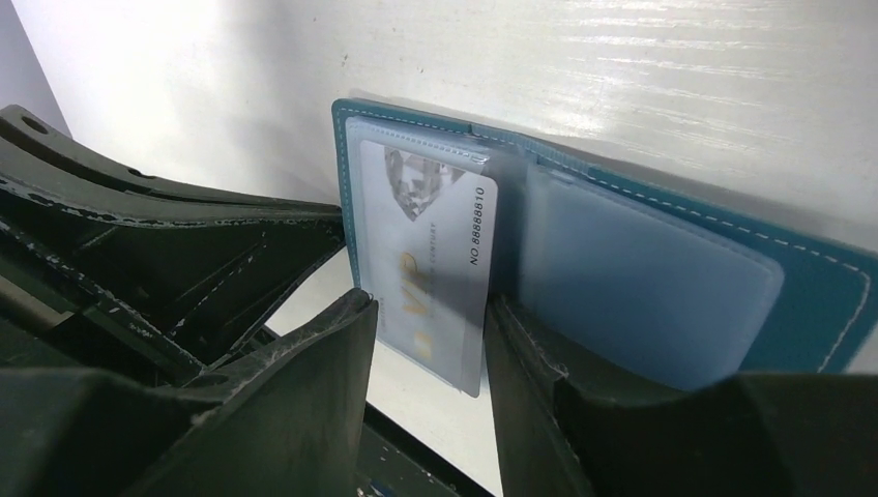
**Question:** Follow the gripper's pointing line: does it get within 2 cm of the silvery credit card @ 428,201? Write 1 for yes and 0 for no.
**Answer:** 0

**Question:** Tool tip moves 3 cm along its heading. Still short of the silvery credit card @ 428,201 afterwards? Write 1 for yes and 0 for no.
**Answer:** 0

